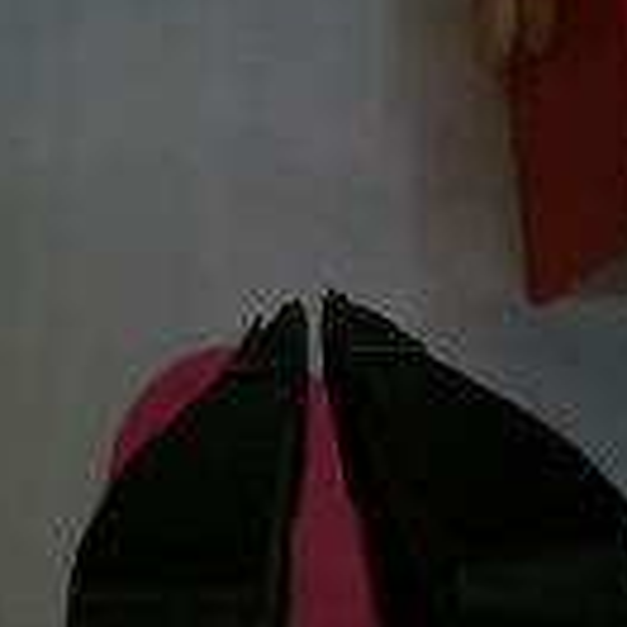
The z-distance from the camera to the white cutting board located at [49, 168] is 25.2 centimeters.
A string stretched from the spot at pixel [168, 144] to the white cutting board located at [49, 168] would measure 4.2 centimeters.
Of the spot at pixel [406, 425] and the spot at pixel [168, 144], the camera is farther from the spot at pixel [168, 144].
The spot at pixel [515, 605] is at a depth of 7.3 centimeters.
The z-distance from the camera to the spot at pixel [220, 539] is 7.7 centimeters.
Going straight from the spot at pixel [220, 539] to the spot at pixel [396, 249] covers 18.6 centimeters.
